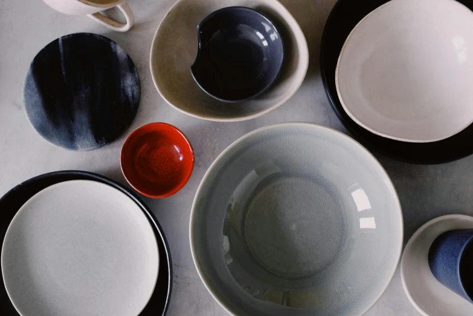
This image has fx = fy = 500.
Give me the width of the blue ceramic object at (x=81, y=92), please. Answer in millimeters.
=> 147 millimeters
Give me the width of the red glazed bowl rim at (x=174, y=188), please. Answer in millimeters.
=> 90 millimeters
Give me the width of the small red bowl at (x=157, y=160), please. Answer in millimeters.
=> 93 millimeters
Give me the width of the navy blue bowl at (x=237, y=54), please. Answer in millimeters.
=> 115 millimeters
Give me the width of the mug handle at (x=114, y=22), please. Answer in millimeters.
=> 31 millimeters
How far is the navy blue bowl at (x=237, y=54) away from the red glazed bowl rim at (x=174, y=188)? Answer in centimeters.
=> 18.0 centimeters
